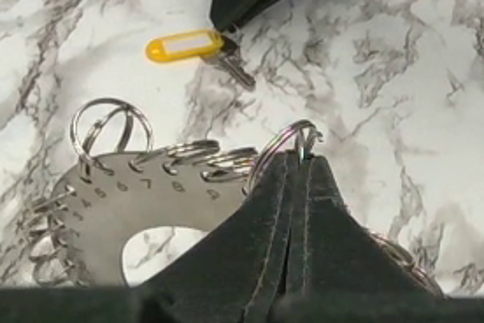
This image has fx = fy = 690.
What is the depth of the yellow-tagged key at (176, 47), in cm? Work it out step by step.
Real size ≈ 4.9 cm
Opposite edges: (146, 53), (222, 39)
Size in pixels = √((222 - 146)² + (53 - 39)²) = 77 px
Depth = focal length · real size / size in pixels = 690 · 4.9 / 77 = 43.9 cm
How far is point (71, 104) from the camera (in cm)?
39.8
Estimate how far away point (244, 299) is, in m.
0.075
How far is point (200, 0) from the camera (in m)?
0.484
